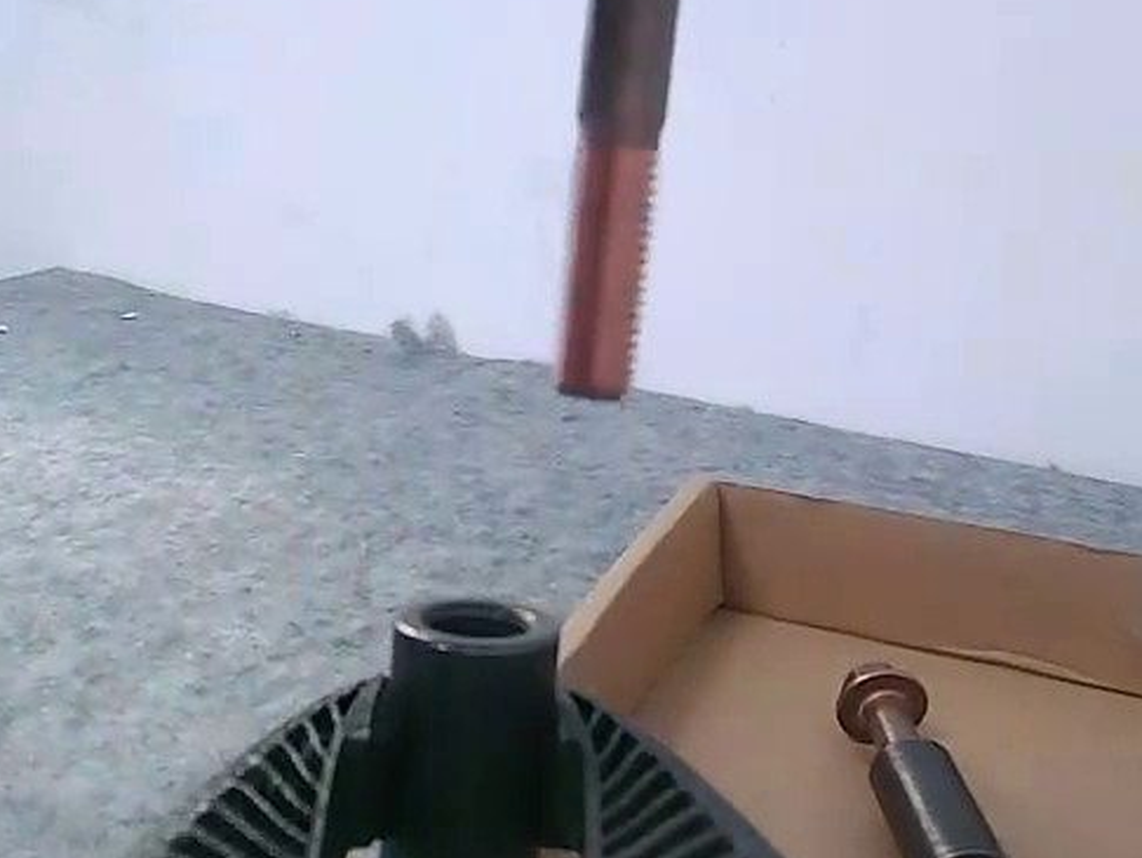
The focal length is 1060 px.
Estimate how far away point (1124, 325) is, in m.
0.375
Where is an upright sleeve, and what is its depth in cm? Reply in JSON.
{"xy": [464, 807], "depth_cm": 11.5}
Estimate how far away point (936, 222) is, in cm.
39.3
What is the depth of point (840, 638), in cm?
29.2
